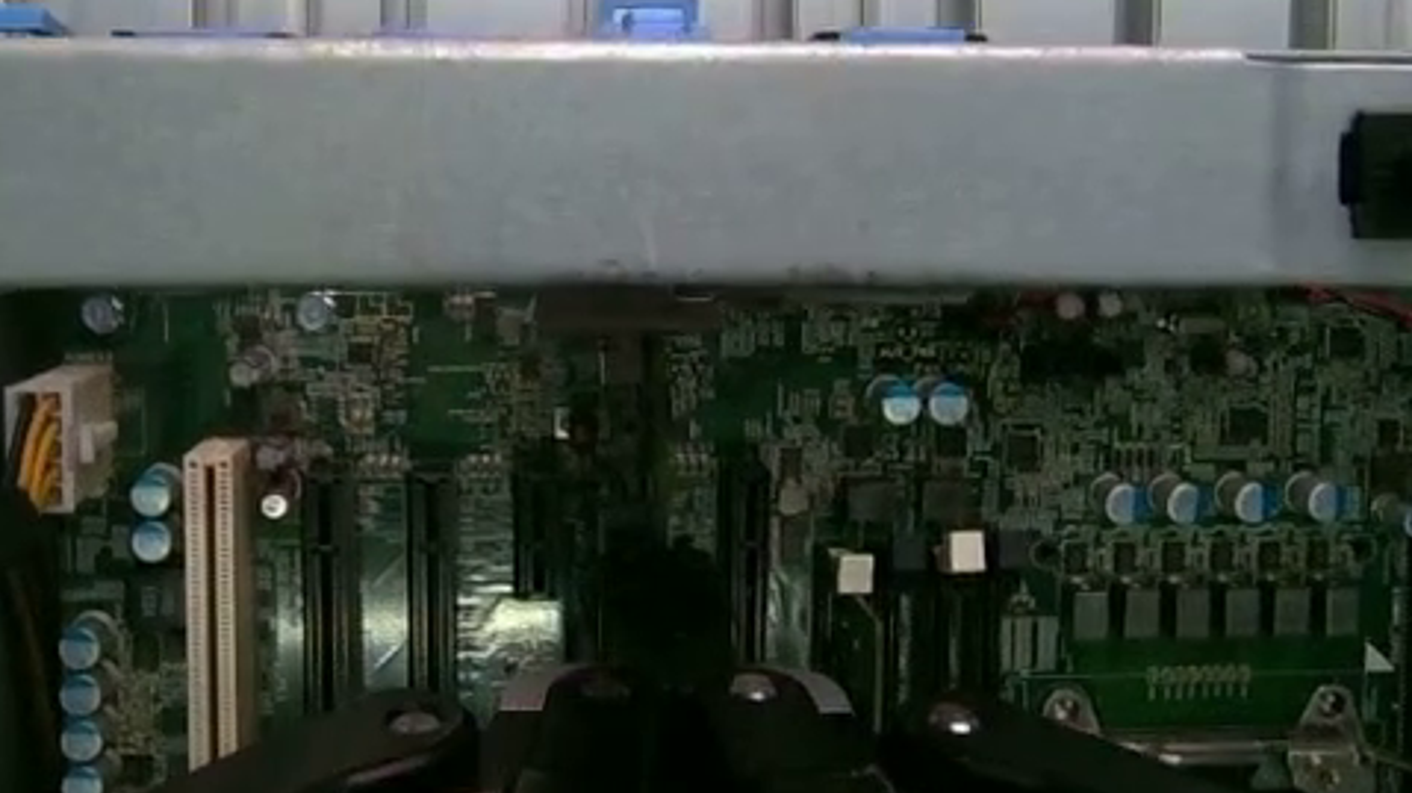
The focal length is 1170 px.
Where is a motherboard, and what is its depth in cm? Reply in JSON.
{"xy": [1127, 511], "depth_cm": 22.8}
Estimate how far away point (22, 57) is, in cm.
7.5
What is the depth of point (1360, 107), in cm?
8.2
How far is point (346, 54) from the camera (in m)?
0.077
